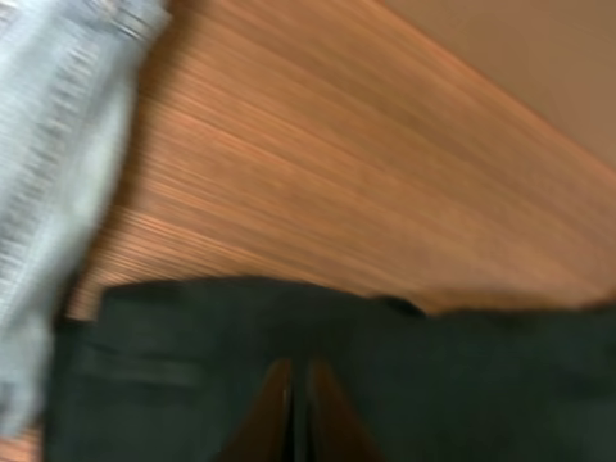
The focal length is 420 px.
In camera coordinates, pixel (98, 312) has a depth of 8.3 inches.
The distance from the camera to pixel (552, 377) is 13.1 inches.
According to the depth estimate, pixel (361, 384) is 10.4 inches from the camera.
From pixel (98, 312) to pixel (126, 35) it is 5.4 inches.
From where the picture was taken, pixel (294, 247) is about 10.5 inches away.
